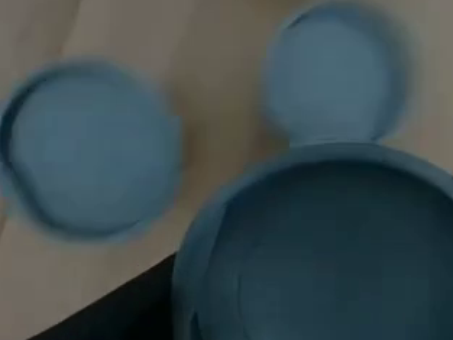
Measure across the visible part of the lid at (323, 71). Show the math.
Actual span: about 6.0 cm
Edges: (265, 74), (407, 68)
Span in pixels = sqrt((407 - 265)^2 + (74 - 68)^2) = 142 px
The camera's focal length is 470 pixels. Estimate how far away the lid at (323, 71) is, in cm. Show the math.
Depth = focal length * actual span / span in pixels = 470 * 6.0 / 142 = 19.9 cm
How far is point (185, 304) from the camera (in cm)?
8.7
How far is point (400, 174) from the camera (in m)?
0.092
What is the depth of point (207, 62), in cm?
21.7
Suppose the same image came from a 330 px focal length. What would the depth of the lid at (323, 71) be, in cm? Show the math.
Depth = focal length * actual span / span in pixels = 330 * 6.0 / 142 = 13.9 cm
